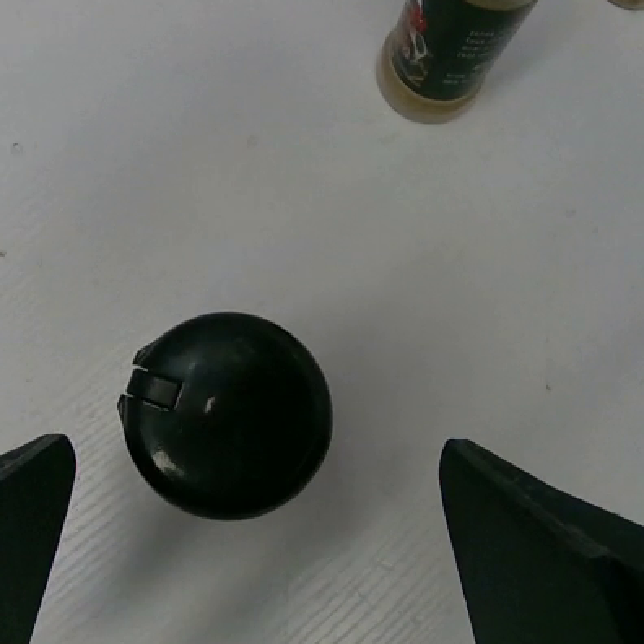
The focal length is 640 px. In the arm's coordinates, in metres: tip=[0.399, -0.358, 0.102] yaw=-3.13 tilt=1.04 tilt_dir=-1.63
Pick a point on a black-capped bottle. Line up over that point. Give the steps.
Black-capped bottle: at (225, 412)
Going straight down, the gripper lands at: (256, 451)
Offset right in the picture ≈ -0.007 m
Offset up in the picture ≈ 0.006 m
Picture right, in the arm's axes = (cos(yaw), sin(yaw)) = (cos(-3.13), sin(-3.13)) = (-1.000, -0.012)
Picture up, in the arm's axes = (-sin(yaw), cos(yaw)) = (0.012, -1.000)
Move = offset right × picture right + offset up × picture up = -0.007 × (-1.000, -0.012) + 0.006 × (0.012, -1.000) = (0.007, -0.006) m
Target = tip + move = (0.399, -0.358) + (0.007, -0.006) = (0.406, -0.364) m
Length of the move = √(0.007² + (-0.006)²) = 0.009 m
Lined up before the move (within 0.02 m)? 0.009 < 0.02, so yes
